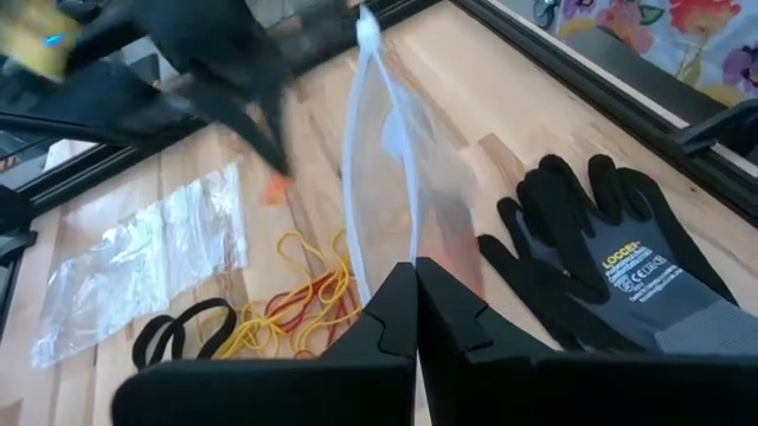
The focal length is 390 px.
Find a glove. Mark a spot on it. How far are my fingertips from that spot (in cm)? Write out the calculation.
Where the fingertips would meet: at (414, 278), depth ≈ 10.9 cm
Glove: at (637, 296), depth ≈ 27.3 cm
Forward = object depth − fingertip depth = 27.3 − 10.9 = 16.4 cm
Right of the fingertips ≈ 17.7 cm
Down from the fingertips ≈ 4.1 cm
Total distance = √(forward² + right² + down²) = √(16.4² + 17.7² + 4.1²) = 24.5 cm
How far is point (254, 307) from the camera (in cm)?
37.9
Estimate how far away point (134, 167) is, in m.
0.579
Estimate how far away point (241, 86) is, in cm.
25.2
